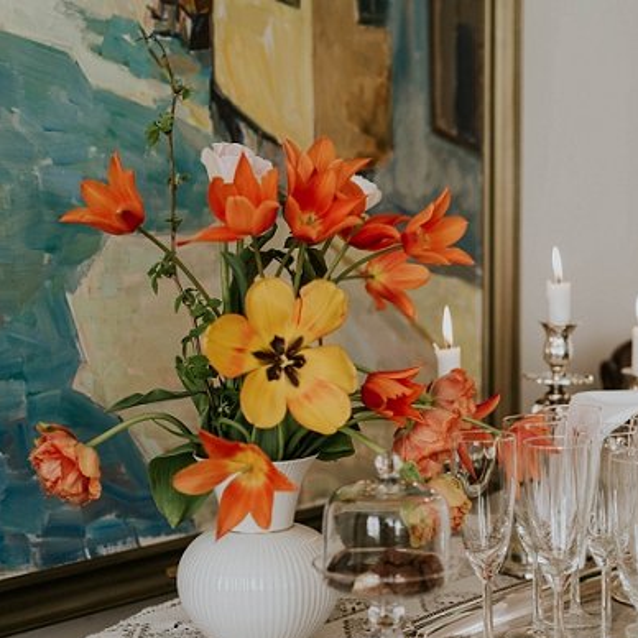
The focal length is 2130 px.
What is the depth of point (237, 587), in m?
1.869
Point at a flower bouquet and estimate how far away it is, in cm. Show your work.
Pixel: (272, 329)
Edges: (178, 522), (341, 157)
Size in the image = √((341 − 178)² + (522 − 157)²) = 400 px
Physical size ≈ 34.2 cm
Distance from the camera = focal length × physical size / size in the image = 2130 × 34.2 / 400 = 182.1 cm
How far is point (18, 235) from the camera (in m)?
1.987
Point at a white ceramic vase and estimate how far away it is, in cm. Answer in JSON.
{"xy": [258, 582], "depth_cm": 187.1}
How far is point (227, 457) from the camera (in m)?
1.763
